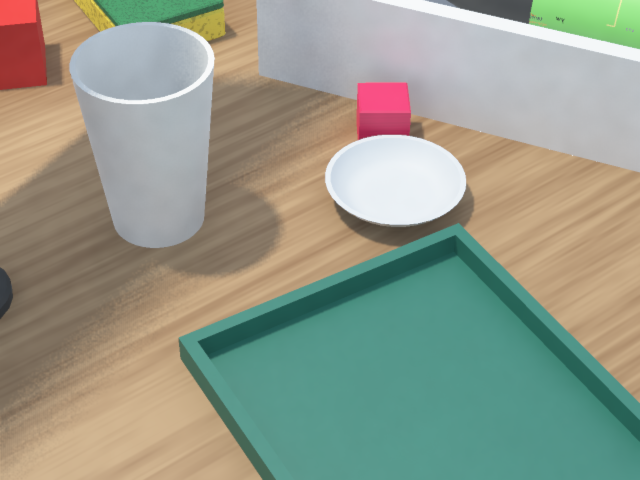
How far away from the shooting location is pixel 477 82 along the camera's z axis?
2.426 ft

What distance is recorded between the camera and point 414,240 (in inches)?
27.09

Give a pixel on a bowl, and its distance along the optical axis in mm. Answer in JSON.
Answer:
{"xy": [395, 180], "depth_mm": 720}

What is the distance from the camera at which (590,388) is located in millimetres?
603

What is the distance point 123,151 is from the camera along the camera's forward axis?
628 mm

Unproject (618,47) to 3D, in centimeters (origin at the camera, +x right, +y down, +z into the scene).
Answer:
(16.8, -10.9, 69.7)

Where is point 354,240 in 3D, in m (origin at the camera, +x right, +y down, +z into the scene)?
(0.019, 0.000, 0.688)

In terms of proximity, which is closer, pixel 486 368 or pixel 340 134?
pixel 486 368

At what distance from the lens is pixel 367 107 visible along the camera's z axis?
2.391ft

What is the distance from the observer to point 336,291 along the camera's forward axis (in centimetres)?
64.4

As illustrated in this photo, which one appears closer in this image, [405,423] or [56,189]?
[405,423]

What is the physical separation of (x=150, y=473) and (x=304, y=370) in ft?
0.30

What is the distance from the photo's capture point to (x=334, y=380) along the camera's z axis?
1.995ft

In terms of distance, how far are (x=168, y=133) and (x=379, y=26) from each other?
0.18 m

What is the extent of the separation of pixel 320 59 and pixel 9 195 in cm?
20.9

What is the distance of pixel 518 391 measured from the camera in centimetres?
60.4

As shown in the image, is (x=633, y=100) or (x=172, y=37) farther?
(x=633, y=100)

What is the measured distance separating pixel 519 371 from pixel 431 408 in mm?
51
